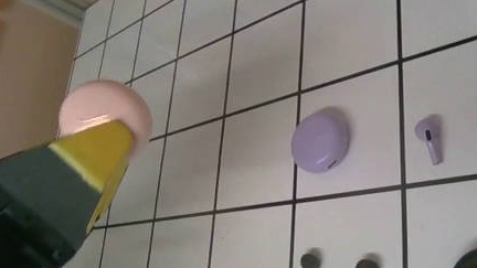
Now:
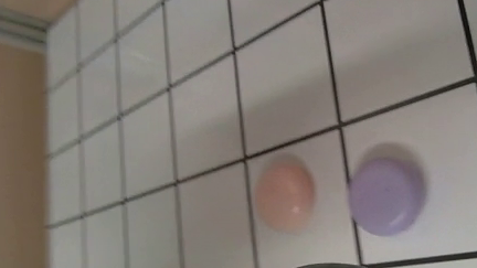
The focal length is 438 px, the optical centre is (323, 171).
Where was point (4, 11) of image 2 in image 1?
out of view
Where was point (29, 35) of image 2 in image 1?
[71, 12]
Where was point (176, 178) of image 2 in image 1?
[166, 131]
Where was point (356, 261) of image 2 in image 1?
[290, 195]
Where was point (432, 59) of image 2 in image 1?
[372, 46]
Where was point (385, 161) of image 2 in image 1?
[323, 114]
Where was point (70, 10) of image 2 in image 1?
out of view
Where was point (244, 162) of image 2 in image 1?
[223, 119]
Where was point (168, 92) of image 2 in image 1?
[174, 62]
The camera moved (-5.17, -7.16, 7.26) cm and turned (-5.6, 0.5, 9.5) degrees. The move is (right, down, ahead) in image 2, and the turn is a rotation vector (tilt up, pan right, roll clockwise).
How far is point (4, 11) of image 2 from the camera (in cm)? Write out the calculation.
Match in image 1: out of view, so can't triangulate
Estimated depth: about 65.4 cm
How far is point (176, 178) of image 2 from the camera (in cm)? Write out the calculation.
Match in image 1: (166, 131)
Lens distortion: small
With the camera's turn undone = (166, 131) rotated by (5.6, -0.5, -9.5) degrees = (152, 115)
Parallax in y = 115 - 178 = -63 px
Pixels from centre = 115 - 171 = -56 px
Depth = (focal length * move down - pixels from centre * move ahead) / parallax = (438 * (-7.16) - (-56) * 7.26) / (-63) = (-3136.08 - (-406.56)) / (-63) = -2729.52 / (-63) = 43.3 cm
